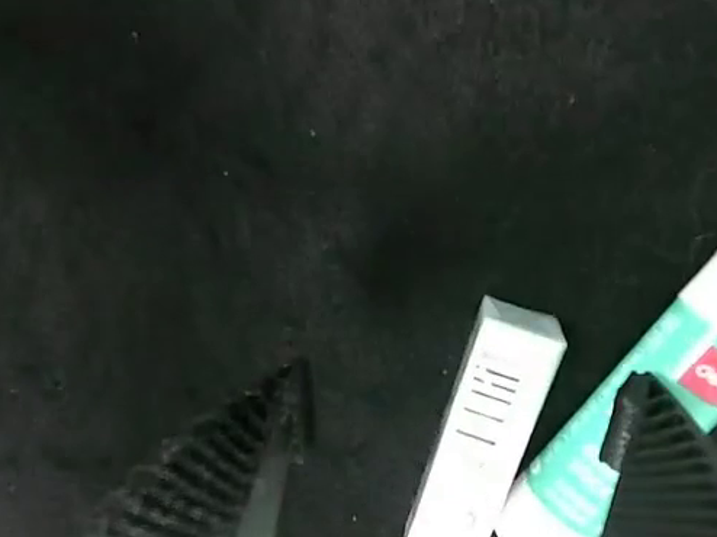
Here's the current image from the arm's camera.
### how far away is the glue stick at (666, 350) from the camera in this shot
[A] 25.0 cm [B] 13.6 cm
B

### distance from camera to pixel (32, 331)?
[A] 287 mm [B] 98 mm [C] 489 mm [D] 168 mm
D

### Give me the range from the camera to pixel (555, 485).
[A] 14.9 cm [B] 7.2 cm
A

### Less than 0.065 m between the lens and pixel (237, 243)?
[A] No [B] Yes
A

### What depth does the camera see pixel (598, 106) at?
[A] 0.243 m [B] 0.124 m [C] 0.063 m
B

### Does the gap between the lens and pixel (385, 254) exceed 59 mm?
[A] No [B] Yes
B

